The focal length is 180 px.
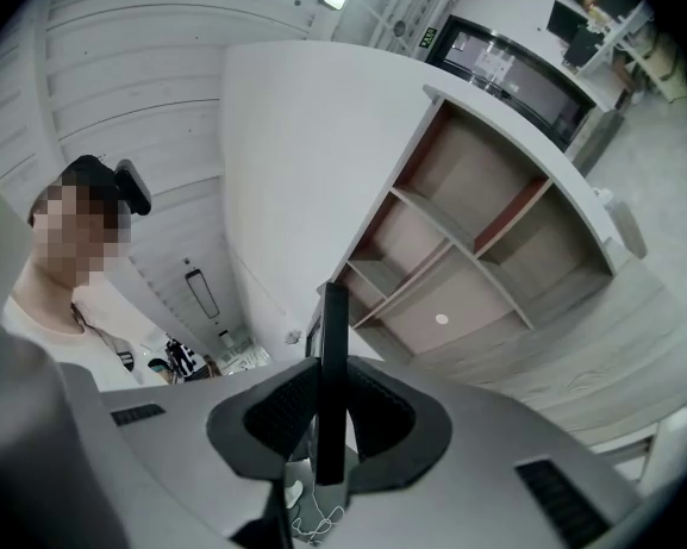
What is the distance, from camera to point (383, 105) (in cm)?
46.2

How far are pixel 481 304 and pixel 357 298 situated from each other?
571 mm

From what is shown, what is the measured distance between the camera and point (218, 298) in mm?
2660

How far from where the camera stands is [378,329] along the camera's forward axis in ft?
3.090

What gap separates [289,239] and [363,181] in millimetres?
670

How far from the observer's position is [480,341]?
0.554m

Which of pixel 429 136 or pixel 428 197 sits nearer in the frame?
pixel 429 136

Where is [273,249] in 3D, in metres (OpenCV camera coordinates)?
(-0.556, -0.198, 1.353)

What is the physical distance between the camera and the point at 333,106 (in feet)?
1.821

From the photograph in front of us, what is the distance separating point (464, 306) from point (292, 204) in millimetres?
1001

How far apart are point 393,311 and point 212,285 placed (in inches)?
107.44

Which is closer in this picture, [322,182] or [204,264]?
[322,182]

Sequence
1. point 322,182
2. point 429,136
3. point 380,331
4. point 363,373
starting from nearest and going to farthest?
point 363,373 < point 429,136 < point 322,182 < point 380,331

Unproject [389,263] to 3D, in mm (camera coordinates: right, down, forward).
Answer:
(200, -46, 763)

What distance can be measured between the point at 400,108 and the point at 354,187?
0.340 m

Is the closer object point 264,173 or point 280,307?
point 264,173

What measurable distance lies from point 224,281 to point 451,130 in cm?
315.6

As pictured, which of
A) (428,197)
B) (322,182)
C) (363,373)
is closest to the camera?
(363,373)

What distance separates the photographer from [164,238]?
1390 millimetres

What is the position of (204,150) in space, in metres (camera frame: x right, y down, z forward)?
(-1.241, -1.117, 1.149)

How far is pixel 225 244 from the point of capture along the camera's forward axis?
7.043ft

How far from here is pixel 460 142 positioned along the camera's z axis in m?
0.401

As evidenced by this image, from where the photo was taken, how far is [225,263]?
236.0 cm
